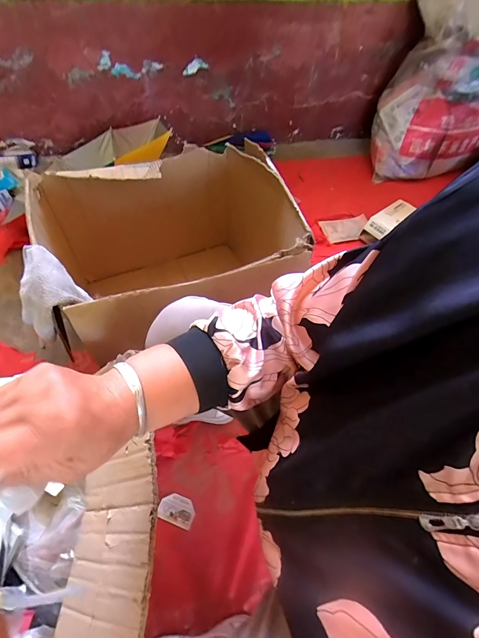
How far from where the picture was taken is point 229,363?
0.996 ft

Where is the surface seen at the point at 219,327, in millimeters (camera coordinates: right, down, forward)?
(-19, 8, 315)

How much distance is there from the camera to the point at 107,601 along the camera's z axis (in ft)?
1.024

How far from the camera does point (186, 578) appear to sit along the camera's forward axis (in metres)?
0.648

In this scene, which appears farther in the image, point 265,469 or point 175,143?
point 175,143

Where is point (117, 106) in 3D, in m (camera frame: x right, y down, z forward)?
(-0.507, -0.884, 1.365)

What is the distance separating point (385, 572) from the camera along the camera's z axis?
0.670 feet

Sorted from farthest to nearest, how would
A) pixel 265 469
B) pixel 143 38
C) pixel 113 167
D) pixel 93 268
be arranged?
pixel 143 38, pixel 93 268, pixel 113 167, pixel 265 469

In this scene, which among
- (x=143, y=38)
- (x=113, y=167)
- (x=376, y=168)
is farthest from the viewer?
(x=376, y=168)

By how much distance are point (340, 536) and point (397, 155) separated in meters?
1.513

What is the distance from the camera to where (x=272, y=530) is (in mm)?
296

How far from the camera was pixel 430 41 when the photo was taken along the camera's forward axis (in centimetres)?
102.7

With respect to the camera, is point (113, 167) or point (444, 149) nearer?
point (113, 167)

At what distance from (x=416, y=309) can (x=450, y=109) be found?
1.408m

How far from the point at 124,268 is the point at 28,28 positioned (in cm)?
89.8

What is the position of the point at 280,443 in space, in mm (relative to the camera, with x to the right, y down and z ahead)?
(40, 122, 322)

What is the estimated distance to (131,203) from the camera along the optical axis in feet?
3.056

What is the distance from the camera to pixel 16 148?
1394mm

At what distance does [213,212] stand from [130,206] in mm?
235

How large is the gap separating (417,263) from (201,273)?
0.914 metres

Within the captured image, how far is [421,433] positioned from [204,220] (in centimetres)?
91.6

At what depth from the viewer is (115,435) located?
230mm

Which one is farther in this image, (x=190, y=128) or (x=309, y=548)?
(x=190, y=128)
